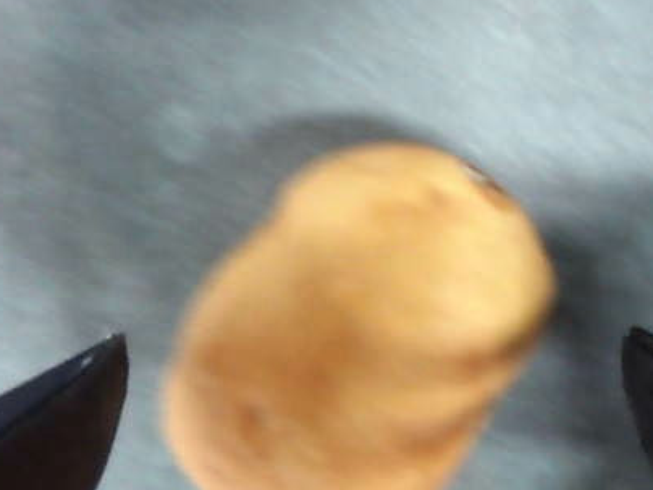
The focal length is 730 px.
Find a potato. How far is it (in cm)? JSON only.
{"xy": [356, 351], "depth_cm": 13.1}
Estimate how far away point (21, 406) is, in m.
0.10
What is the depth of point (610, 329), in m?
0.17
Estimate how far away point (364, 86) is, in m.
0.18
